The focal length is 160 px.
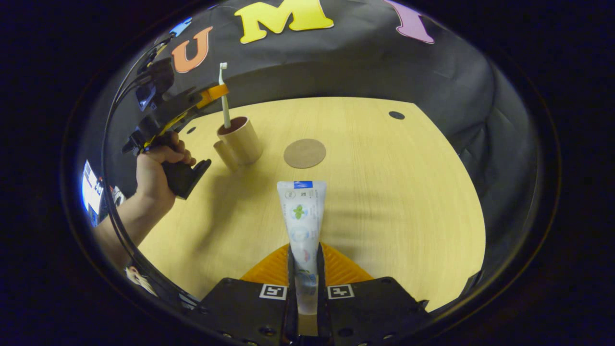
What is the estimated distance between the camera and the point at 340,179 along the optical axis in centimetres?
27.1

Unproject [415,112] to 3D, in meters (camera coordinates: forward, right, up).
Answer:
(0.410, 0.391, 0.269)

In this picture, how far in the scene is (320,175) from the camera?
28.3 centimetres

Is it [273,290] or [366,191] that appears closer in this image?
[273,290]

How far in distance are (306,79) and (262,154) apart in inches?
15.74

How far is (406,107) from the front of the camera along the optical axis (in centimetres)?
43.2

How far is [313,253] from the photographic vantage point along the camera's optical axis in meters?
0.119

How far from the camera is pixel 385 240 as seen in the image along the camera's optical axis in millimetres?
189

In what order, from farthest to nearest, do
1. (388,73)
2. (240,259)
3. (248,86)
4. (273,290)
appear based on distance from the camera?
(248,86)
(388,73)
(240,259)
(273,290)

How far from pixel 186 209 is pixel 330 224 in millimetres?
319

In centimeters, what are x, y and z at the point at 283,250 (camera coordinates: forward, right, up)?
(12.6, -2.3, -7.6)

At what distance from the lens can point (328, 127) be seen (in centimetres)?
38.1

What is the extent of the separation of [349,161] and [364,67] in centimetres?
43.3

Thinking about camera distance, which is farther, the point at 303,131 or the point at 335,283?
the point at 303,131

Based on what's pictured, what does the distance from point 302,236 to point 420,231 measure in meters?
0.196

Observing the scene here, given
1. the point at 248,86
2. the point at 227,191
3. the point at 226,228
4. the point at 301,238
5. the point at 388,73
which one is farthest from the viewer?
the point at 248,86

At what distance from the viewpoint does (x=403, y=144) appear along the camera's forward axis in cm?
30.8

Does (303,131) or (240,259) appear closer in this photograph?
(240,259)

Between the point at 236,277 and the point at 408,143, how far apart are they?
468 millimetres

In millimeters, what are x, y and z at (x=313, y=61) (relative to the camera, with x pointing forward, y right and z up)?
(398, 18, 470)

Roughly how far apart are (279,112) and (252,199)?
1.207ft

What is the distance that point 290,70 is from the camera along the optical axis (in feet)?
1.453

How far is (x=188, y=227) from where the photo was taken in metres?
0.236
